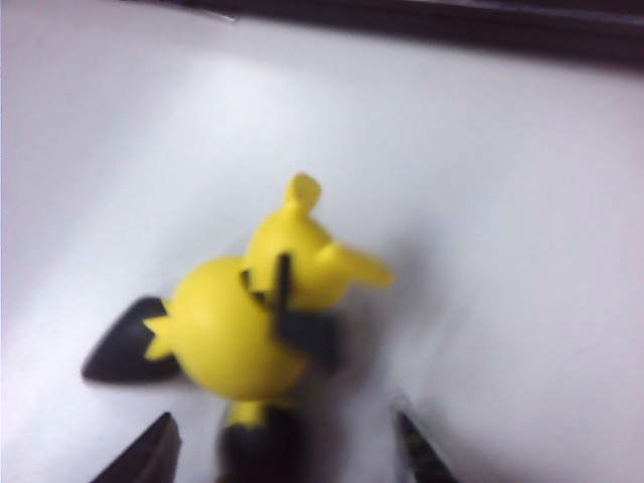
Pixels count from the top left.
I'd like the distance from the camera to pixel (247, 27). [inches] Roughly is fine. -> Estimated at 6 in.
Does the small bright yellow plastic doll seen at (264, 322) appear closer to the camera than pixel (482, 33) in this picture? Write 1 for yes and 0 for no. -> 1
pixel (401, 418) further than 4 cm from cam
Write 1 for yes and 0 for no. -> 1
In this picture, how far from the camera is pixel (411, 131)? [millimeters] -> I'd estimate 134 mm.
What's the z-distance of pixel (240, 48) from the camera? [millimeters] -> It's about 158 mm away.
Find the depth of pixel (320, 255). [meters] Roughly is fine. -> I'd estimate 0.09 m.
